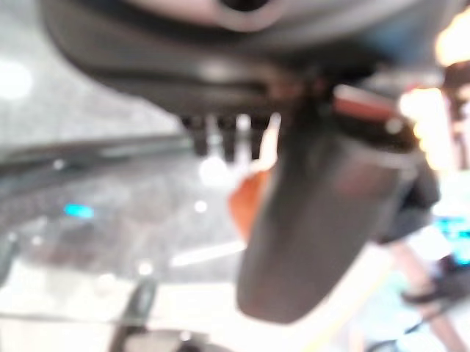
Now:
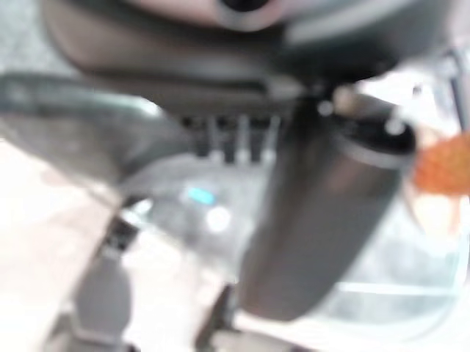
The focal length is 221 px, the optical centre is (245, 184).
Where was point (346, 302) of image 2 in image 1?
hidden
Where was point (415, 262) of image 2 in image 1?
hidden
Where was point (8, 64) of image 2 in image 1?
out of view
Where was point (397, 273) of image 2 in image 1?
hidden
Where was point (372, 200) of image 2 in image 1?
on the gripper
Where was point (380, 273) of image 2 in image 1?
hidden
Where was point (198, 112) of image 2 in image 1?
on the gripper
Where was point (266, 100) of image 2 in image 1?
on the gripper
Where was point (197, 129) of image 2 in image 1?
on the gripper
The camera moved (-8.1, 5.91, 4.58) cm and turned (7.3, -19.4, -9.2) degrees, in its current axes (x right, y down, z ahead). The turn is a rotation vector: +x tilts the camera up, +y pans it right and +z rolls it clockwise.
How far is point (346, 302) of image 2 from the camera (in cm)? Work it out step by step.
Match in image 1: hidden, so can't triangulate
Depth by eye ≈ 67.9 cm
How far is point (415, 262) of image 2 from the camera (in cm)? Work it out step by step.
Match in image 1: hidden, so can't triangulate
Depth by eye ≈ 74.4 cm
